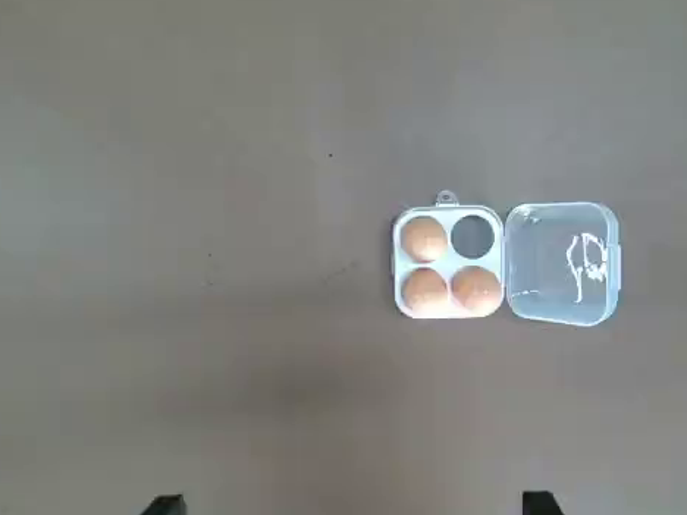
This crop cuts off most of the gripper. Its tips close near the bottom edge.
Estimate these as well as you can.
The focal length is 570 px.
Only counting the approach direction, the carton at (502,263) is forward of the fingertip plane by 0.382 m.
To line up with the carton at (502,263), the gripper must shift right.
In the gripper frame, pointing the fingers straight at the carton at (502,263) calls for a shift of 0.111 m to the right and 0.043 m up.
